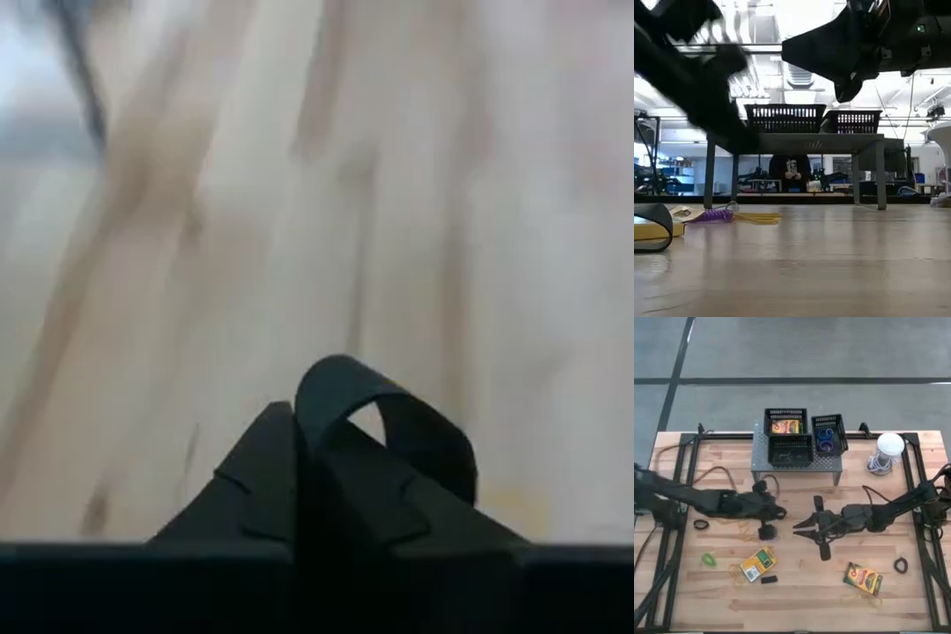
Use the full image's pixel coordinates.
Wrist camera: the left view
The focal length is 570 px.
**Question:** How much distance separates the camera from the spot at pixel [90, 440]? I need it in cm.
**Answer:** Approx. 20.5 centimetres

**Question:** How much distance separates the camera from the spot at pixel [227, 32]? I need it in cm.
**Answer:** Approx. 36.7 centimetres

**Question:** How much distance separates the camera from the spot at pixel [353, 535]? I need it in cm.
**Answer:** Approx. 7.1 centimetres

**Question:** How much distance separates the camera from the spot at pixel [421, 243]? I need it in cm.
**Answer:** Approx. 26.5 centimetres

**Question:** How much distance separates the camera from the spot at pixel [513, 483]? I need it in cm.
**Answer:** Approx. 20.3 centimetres

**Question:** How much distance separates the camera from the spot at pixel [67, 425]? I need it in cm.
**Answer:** Approx. 20.8 centimetres

